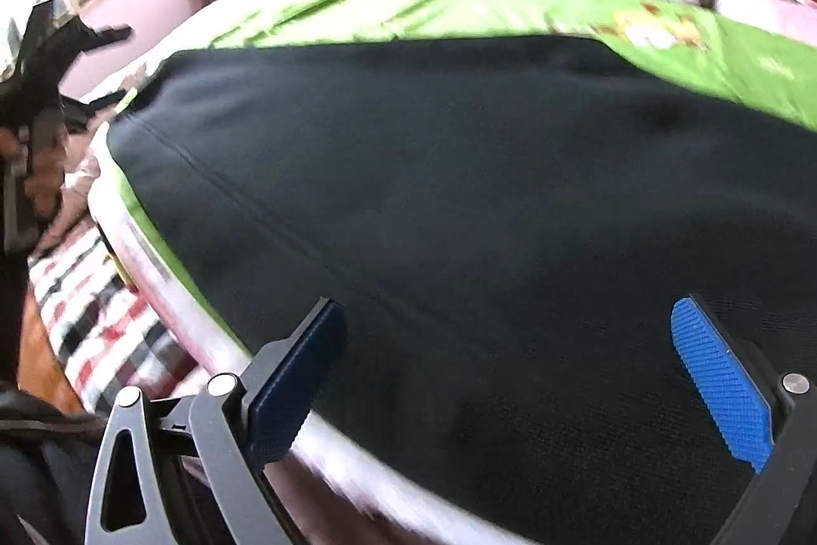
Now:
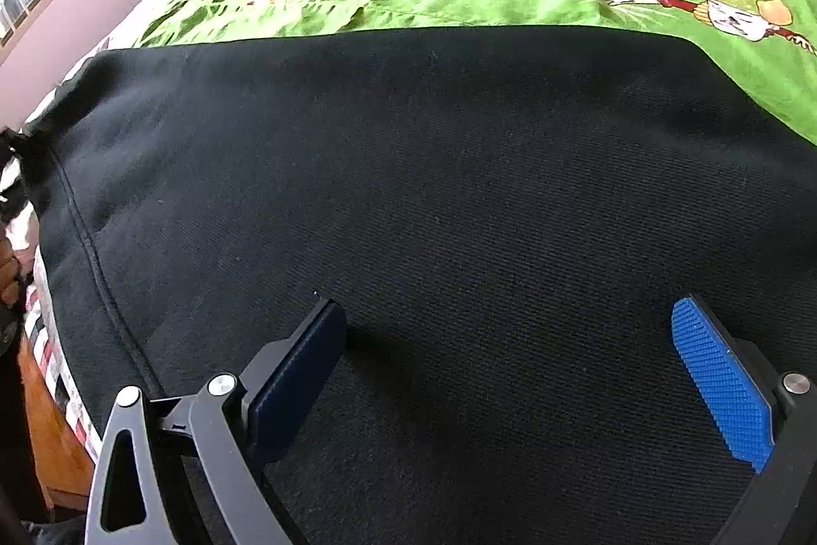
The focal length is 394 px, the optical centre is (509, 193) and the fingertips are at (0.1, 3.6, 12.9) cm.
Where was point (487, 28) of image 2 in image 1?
[481, 39]
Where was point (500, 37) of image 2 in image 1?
[489, 43]
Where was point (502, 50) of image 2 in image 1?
[490, 49]
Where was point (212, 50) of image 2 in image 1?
[282, 52]
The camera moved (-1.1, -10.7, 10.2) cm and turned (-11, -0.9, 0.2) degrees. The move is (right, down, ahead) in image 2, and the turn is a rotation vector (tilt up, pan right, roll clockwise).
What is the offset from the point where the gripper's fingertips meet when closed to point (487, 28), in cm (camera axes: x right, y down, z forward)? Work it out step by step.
Same point in image 1: (481, 39)
Lens distortion: too large to triangulate
Estimated depth ≈ 17.3 cm
Right of the camera ≈ -1.0 cm
Down from the camera ≈ -7.7 cm
From the fingertips = (right, down, depth) - fingertips = (-1.0, -7.7, 17.3) - (0.1, 3.6, 12.9) = (-1.1, -11.3, 4.4) cm
Would the fingertips close on that exact spot? no
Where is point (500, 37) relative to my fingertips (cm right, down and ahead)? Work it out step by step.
Same point in image 1: (489, 43)
Lens distortion: too large to triangulate
Estimated depth ≈ 16.8 cm
Right of the camera ≈ -0.4 cm
Down from the camera ≈ -7.0 cm
From the fingertips = (right, down, depth) - fingertips = (-0.4, -7.0, 16.8) - (0.1, 3.6, 12.9) = (-0.5, -10.6, 3.9) cm
Would the fingertips close on that exact spot? no
